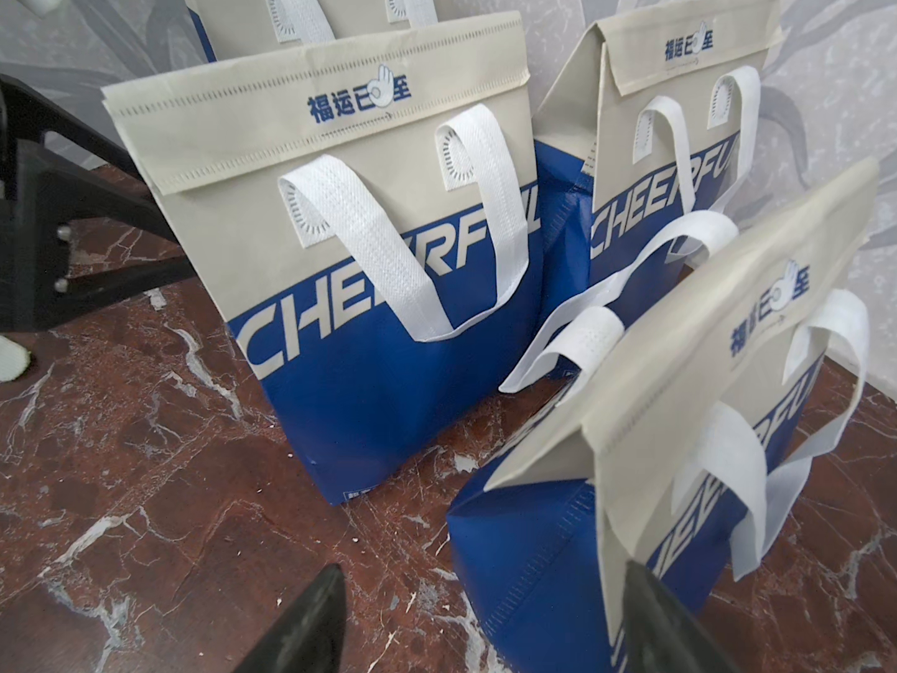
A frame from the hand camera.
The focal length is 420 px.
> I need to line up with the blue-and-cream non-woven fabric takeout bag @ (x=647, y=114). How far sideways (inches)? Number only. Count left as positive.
-3.9
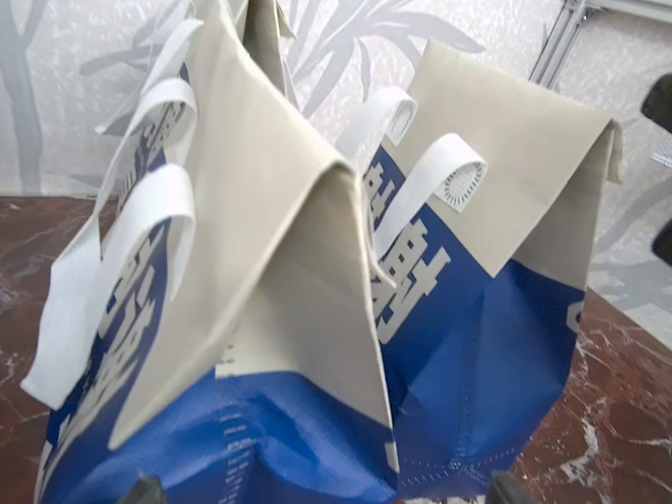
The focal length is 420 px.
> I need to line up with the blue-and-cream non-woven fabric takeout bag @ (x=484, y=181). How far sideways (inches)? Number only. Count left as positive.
-3.2
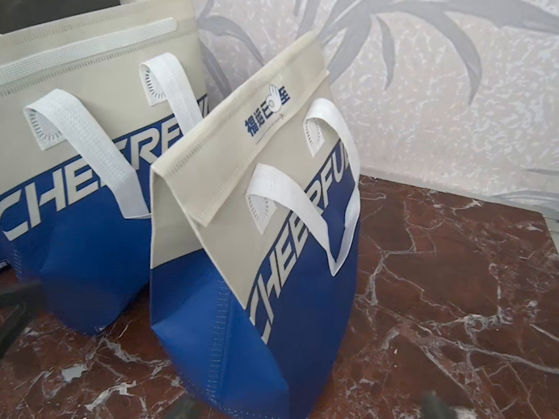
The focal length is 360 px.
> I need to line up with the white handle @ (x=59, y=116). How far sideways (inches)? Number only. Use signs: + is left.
+6.9
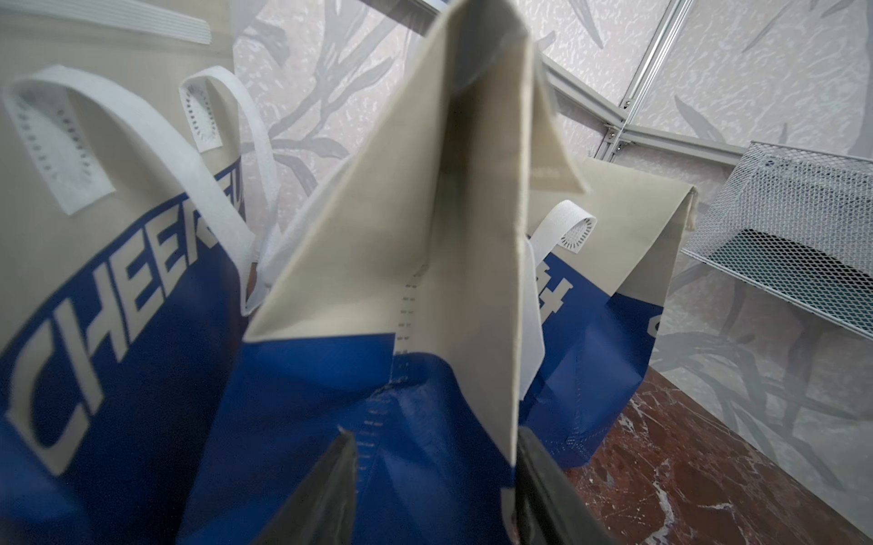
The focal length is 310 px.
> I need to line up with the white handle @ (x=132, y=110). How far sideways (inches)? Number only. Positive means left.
+3.8
